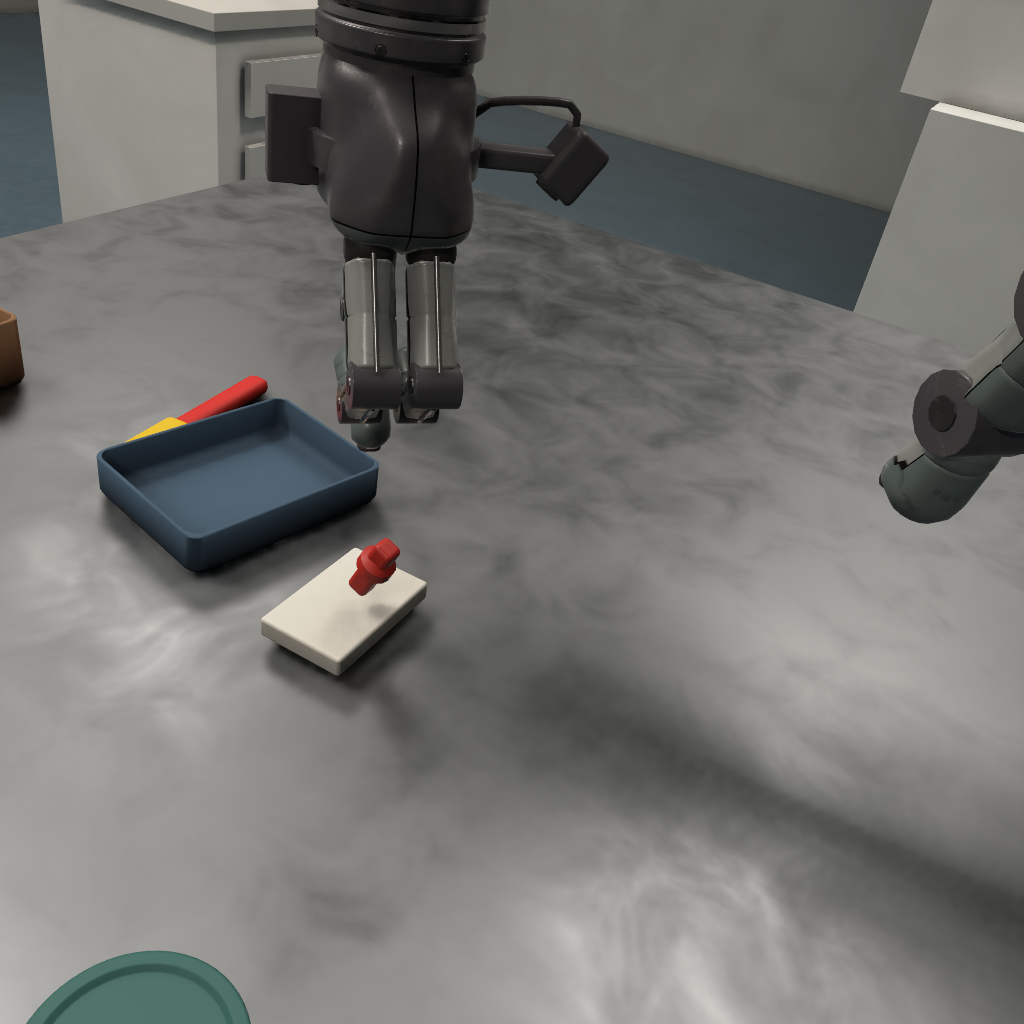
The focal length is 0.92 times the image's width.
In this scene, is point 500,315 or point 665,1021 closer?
point 665,1021

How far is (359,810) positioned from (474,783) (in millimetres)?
56

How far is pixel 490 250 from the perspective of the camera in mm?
1060

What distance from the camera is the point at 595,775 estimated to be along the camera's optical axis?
0.466m

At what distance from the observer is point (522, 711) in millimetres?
493

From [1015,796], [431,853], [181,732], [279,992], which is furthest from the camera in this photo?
[1015,796]

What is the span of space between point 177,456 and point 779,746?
16.23 inches

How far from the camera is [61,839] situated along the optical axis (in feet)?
1.291

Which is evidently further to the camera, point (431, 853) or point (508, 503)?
point (508, 503)

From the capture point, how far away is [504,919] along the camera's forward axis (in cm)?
39.5

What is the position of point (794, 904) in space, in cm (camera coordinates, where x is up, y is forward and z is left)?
(-17.5, 42.3, -12.6)

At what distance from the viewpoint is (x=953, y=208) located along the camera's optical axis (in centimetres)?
232.2

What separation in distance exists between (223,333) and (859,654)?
554 millimetres

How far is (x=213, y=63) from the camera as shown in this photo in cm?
225.2

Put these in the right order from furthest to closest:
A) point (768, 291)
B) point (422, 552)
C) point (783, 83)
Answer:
point (783, 83) → point (768, 291) → point (422, 552)

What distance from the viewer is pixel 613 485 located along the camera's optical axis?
0.691 metres

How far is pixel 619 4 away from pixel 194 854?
5.517 m

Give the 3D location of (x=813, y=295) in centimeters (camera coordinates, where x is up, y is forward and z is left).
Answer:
(82.7, 362.6, -115.1)

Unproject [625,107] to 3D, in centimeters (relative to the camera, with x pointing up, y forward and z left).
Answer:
(225.3, 528.9, -63.2)

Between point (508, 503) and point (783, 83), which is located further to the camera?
point (783, 83)

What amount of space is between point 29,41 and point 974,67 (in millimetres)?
4788

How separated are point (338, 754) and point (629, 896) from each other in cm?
14.9

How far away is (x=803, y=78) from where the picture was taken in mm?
4795
